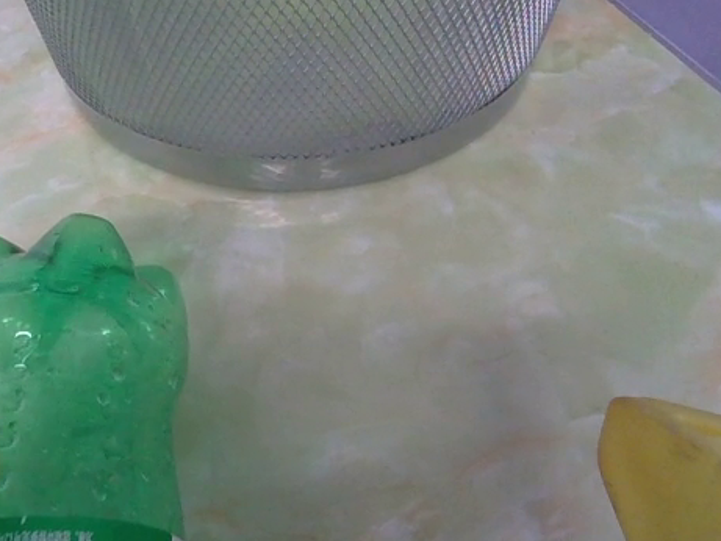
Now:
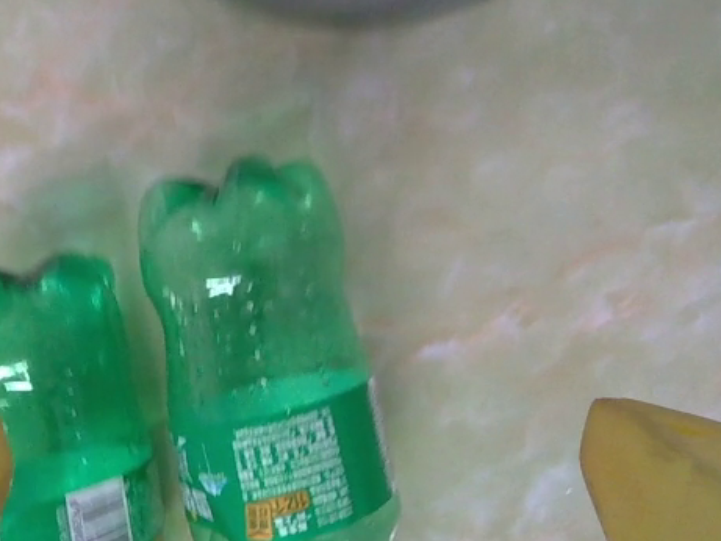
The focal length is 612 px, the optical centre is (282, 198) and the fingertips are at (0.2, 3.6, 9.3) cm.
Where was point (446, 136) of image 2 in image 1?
[332, 297]
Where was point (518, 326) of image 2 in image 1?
[412, 539]
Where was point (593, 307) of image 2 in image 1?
[514, 520]
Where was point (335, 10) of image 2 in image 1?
[231, 165]
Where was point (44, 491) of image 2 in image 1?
out of view
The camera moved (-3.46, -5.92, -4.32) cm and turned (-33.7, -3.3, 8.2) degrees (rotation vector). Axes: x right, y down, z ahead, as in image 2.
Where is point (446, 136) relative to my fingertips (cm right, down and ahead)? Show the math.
Same point in image 1: (332, 297)
Lens distortion: small
Without the rotation = (332, 297) rotated by (33.7, 3.3, -8.2) degrees = (362, -93)
Shift in y = -93 − 136 = -229 px
Pixels from centre = -93 − 198 = -291 px
Depth = (focal length × move down − pixels from centre × move ahead) / shift = (612 × (-5.92) − (-291) × (-4.32)) / (-229) = (-3623.04 − 1257.12) / (-229) = -4880.16 / (-229) = 21.3 cm
Right of the camera = (x − centre x) × depth / focal length = (446 − 282) × 21.3 / 612 = 5.7 cm
Down from the camera = (y − centre y) × depth / focal length = (136 − 198) × 21.3 / 612 = -2.2 cm
Offset = (right, down, depth) − fingertips = (5.7, -2.2, 21.3) − (0.2, 3.6, 9.3) = (5.5, -5.8, 12.0) cm
Between the fingers? no
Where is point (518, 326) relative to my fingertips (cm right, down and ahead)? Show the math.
Same point in image 1: (412, 539)
Lens distortion: small
Without the rotation = (412, 539) rotated by (33.7, 3.3, -8.2) degrees = (451, 130)
Shift in y = 130 − 326 = -196 px
Pixels from centre = 130 − 198 = -68 px
Depth = (focal length × move down − pixels from centre × move ahead) / shift = (612 × (-5.92) − (-68) × (-4.32)) / (-196) = (-3623.04 − 293.76) / (-196) = -3916.8 / (-196) = 20.0 cm
Right of the camera = (x − centre x) × depth / focal length = (518 − 282) × 20.0 / 612 = 7.7 cm
Down from the camera = (y − centre y) × depth / focal length = (326 − 198) × 20.0 / 612 = 4.2 cm
Offset = (right, down, depth) − fingertips = (7.7, 4.2, 20.0) − (0.2, 3.6, 9.3) = (7.5, 0.6, 10.7) cm
Between the fingers? no
